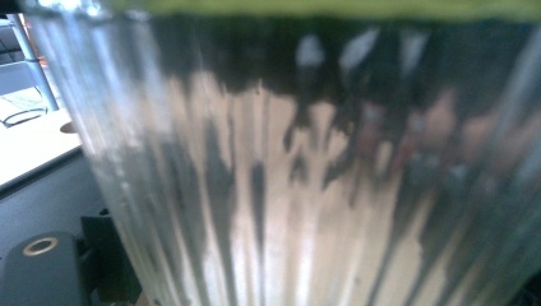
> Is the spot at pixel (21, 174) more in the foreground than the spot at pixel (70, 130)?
yes
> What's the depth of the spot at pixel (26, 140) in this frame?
about 37.8 cm
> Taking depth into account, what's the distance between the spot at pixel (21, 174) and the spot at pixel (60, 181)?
about 7.3 cm
